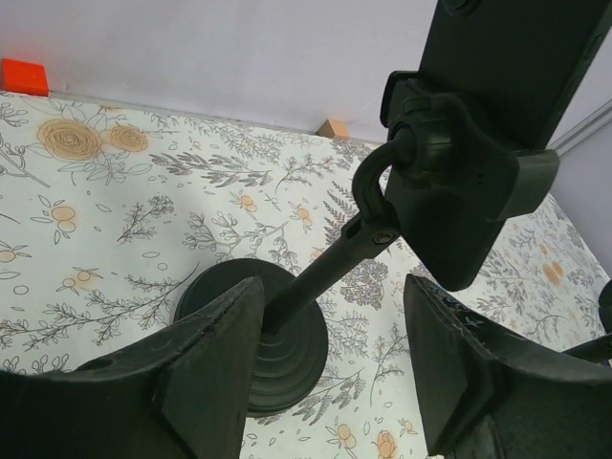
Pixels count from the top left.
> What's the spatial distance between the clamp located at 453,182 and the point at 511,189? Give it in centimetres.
about 2.4 centimetres
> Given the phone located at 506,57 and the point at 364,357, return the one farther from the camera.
the point at 364,357
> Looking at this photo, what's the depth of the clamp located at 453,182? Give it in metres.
about 0.149 metres
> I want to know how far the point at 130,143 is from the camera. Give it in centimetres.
about 33.6 centimetres
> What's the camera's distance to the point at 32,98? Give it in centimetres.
about 31.3 centimetres
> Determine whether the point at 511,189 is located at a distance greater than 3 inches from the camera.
yes
